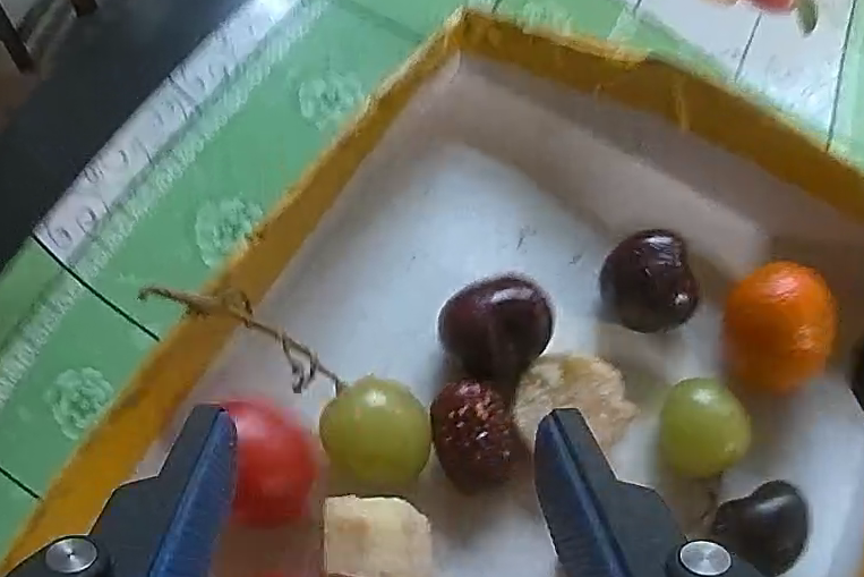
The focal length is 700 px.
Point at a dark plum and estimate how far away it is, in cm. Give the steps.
Pixel: (648, 279)
Edge pixels: (644, 230), (654, 333)
Size in pixels = sqrt((654 - 644)**2 + (333 - 230)**2) = 103 px
Physical size ~ 2.9 cm
Distance = focal length * physical size / size in pixels = 700 * 2.9 / 103 = 19.7 cm
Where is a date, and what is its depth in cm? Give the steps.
Pixel: (478, 438)
Edge pixels: (434, 446), (515, 422)
Size in pixels = sqrt((515 - 434)**2 + (446 - 422)**2) = 84 px
Physical size ~ 2.1 cm
Distance = focal length * physical size / size in pixels = 700 * 2.1 / 84 = 17.5 cm
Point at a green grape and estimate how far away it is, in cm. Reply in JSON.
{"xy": [376, 432], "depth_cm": 16.2}
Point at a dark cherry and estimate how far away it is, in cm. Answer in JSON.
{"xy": [761, 523], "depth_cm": 15.1}
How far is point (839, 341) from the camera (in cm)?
19.2
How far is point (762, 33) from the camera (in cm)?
25.0
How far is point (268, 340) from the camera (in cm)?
19.5
